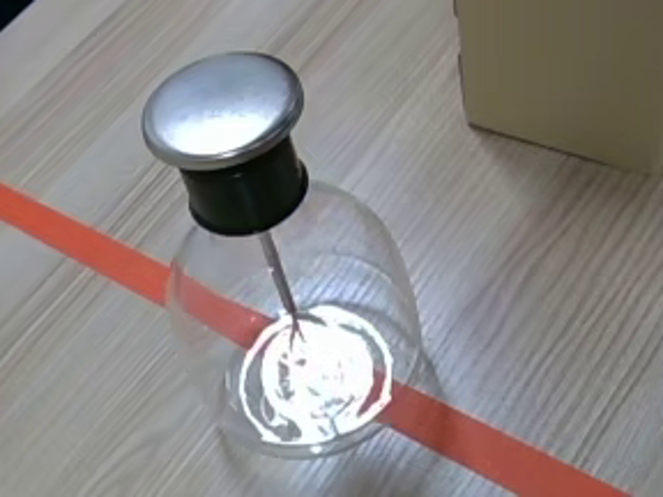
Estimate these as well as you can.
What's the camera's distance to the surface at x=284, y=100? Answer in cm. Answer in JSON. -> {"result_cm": 26.7}
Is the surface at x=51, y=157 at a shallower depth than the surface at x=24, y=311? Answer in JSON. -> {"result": false}
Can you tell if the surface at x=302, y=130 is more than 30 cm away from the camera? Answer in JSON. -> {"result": true}
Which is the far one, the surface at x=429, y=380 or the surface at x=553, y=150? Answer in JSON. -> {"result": "surface at x=553, y=150"}
